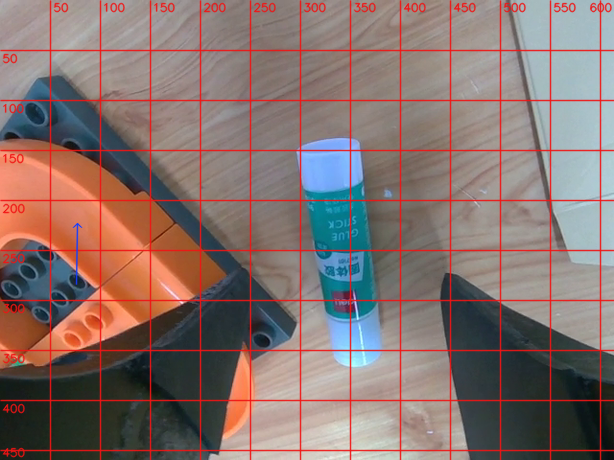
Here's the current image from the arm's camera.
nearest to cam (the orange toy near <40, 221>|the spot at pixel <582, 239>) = the spot at pixel <582, 239>
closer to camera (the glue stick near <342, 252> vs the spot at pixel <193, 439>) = the spot at pixel <193, 439>
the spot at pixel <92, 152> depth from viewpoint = 15 cm
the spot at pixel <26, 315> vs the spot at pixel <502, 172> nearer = the spot at pixel <502, 172>
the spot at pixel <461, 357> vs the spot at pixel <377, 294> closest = the spot at pixel <461, 357>
